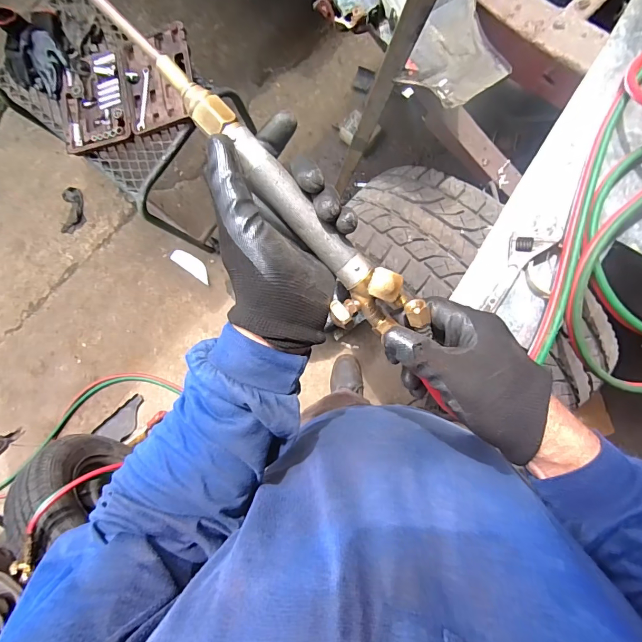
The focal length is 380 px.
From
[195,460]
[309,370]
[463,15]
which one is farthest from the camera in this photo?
[309,370]

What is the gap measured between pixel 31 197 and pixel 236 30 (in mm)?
1180

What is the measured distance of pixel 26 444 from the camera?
1698mm

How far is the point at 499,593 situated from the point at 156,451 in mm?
253

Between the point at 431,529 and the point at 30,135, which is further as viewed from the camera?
the point at 30,135

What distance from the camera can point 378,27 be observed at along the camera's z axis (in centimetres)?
72.4

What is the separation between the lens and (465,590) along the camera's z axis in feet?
0.714

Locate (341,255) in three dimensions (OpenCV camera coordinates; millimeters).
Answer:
(16, -51, 302)

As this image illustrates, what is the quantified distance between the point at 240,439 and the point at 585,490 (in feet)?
0.854

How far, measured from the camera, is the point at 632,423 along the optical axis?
131.2 centimetres

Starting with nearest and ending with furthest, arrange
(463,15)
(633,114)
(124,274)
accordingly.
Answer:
(633,114), (463,15), (124,274)

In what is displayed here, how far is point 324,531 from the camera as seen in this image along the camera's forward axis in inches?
9.75

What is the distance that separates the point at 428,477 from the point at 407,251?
0.496m

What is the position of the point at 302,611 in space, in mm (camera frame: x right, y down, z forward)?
(-9, 142, 188)

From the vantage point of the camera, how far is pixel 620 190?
64.6 centimetres

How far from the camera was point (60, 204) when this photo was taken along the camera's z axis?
1.715 m

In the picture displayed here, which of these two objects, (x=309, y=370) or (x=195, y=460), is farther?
(x=309, y=370)

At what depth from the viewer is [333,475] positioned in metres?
0.315

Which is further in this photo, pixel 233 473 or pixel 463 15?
pixel 463 15

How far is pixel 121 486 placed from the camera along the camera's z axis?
1.012 feet

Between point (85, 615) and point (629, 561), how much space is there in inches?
13.97

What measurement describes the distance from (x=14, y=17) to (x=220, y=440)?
142.6 cm

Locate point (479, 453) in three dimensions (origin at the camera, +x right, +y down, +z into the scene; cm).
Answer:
(14.6, 12.2, 35.5)
